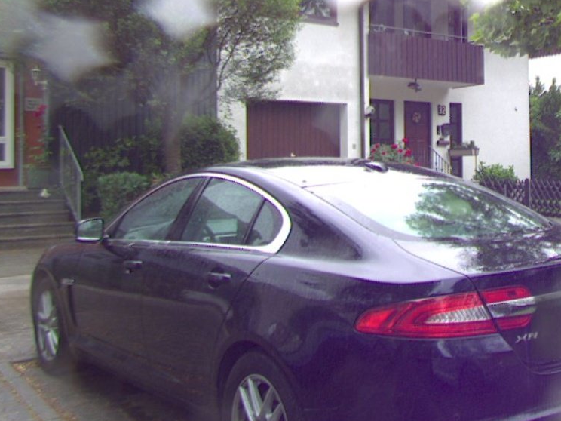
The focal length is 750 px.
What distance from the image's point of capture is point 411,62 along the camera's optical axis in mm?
17752

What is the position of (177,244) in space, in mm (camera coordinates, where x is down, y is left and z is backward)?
(189, 599, -4848)

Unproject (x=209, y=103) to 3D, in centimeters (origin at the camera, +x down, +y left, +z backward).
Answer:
(-183, 120, -1373)

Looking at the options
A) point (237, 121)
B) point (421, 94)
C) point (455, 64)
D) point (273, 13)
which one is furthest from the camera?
point (421, 94)

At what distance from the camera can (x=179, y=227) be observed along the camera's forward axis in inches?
175

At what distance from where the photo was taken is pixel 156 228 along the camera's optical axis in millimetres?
4827

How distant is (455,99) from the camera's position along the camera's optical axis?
20273 mm

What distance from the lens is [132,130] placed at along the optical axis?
14.9 m

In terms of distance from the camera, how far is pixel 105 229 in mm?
4985

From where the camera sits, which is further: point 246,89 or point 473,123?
point 473,123

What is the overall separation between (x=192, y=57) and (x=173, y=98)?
0.78 m

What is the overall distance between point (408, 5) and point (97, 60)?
10.4 m

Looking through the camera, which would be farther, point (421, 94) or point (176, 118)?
point (421, 94)

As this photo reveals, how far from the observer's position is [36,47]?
11.9 meters

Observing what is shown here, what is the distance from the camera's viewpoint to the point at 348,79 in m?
17.1

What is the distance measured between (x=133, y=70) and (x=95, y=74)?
566 millimetres

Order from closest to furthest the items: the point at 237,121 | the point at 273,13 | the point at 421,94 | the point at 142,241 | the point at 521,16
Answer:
the point at 142,241, the point at 521,16, the point at 273,13, the point at 237,121, the point at 421,94

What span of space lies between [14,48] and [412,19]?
1062cm

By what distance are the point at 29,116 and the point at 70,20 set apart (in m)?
5.76

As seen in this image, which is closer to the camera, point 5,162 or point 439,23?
point 5,162

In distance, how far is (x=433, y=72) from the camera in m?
18.1

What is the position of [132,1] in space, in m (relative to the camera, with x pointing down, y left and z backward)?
(-3.19, 2.28, -12.44)

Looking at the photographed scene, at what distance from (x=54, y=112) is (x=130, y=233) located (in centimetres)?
998
